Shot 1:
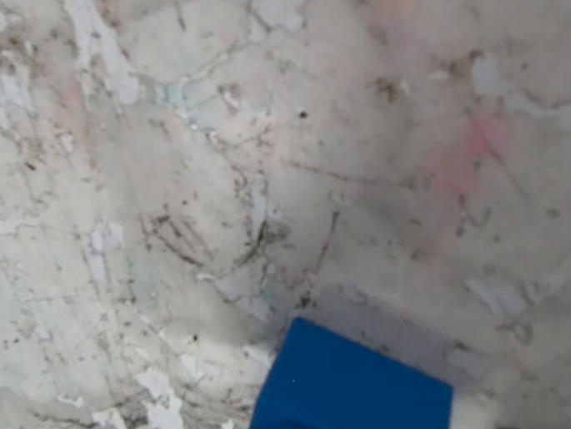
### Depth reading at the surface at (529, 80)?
Roughly 7.3 cm.

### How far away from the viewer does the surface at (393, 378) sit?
Looks like 10.2 cm.

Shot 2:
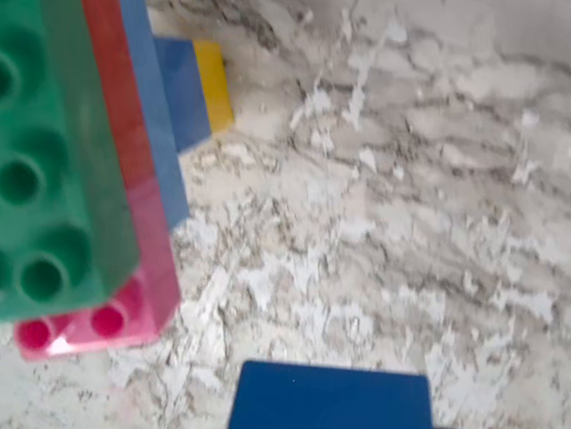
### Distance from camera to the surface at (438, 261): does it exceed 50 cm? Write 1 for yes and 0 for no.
0

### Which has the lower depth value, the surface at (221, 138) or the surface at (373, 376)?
The surface at (373, 376) is nearer.

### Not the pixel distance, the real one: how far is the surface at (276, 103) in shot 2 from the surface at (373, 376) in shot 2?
Roughly 14.7 cm in a straight line.

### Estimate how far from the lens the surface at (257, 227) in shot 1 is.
Around 10.1 cm.

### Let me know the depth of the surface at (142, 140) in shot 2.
It's roughly 12.6 cm from the lens.

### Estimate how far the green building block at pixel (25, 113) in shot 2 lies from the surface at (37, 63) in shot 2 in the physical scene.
Straight line: 0.8 cm.

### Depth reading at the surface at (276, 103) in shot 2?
Depth: 22.5 cm.

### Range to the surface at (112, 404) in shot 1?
About 14.2 cm.

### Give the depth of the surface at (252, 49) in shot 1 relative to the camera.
Depth: 8.5 cm.

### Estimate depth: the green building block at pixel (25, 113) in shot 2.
Roughly 9.5 cm.

